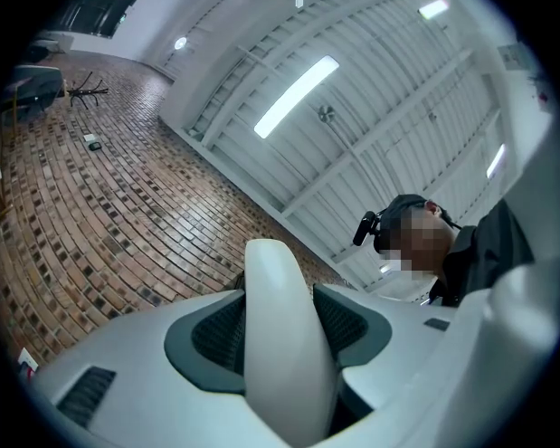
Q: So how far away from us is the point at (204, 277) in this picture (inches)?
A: 28.5 inches
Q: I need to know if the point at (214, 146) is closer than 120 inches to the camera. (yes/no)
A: yes
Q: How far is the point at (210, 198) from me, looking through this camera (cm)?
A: 115.5 centimetres
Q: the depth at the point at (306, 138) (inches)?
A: 64.7 inches
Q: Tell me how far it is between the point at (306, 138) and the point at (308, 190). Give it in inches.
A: 28.6 inches
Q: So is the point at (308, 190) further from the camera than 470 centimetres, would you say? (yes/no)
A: no
